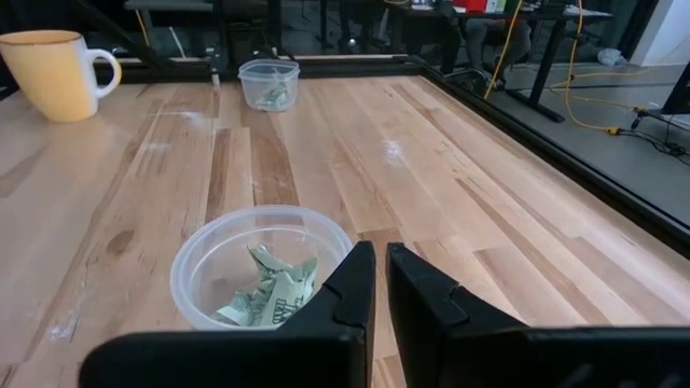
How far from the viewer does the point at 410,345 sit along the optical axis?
79 mm

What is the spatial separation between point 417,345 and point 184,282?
0.165 m

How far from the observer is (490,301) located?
0.849ft

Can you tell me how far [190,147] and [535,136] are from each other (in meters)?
0.456

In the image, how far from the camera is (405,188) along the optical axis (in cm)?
38.3

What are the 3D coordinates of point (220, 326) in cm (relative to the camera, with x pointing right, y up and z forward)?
(-6.5, -6.5, 17.4)

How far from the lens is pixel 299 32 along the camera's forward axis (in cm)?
321.7

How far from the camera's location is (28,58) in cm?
41.3

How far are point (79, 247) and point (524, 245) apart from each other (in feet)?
1.247

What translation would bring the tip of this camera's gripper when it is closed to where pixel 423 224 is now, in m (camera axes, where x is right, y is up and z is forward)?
(0.059, -0.009, 0.222)

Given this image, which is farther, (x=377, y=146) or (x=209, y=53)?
(x=209, y=53)

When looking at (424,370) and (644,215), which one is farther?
(644,215)

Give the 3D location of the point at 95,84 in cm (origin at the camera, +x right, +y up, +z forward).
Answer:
(-35.3, 15.4, 48.1)

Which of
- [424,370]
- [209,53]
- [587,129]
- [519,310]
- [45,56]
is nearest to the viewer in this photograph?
[424,370]

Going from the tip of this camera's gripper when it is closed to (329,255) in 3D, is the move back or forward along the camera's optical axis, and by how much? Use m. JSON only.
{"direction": "forward", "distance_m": 0.130}

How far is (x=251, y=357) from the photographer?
0.117ft

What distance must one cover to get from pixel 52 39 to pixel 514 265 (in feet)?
2.033

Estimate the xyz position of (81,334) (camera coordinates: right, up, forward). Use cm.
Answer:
(-17.2, -8.9, 22.2)

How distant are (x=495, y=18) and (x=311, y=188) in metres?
2.295

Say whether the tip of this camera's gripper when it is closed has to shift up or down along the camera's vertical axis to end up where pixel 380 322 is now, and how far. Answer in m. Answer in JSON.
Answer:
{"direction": "down", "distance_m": 0.069}

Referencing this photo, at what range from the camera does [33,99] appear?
0.448 m

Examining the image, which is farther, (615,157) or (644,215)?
(615,157)

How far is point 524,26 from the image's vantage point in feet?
8.002

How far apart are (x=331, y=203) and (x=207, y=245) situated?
0.149 m

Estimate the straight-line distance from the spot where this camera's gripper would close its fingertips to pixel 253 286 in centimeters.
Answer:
16.5

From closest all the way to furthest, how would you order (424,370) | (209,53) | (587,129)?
(424,370) < (209,53) < (587,129)

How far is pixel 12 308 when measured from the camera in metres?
0.234
